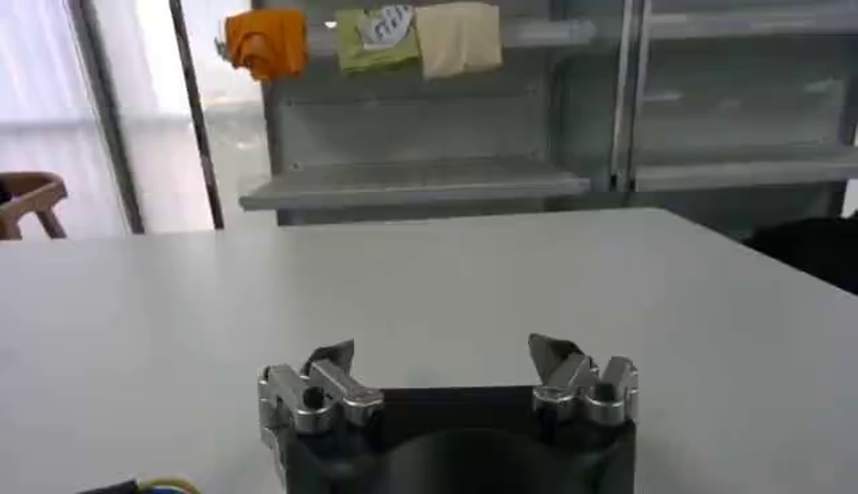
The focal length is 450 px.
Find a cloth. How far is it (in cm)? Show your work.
Location: (457, 26)
Endpoints: (420, 43), (499, 35)
Size in the image = sqrt((499 - 420)^2 + (43 - 35)^2) = 79 px
Real size ≈ 18.4 cm
Depth = focal length * real size / size in the image = 450 * 18.4 / 79 = 104.8 cm
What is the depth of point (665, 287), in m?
0.378
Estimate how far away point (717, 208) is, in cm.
151.0
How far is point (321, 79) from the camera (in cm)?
139.5
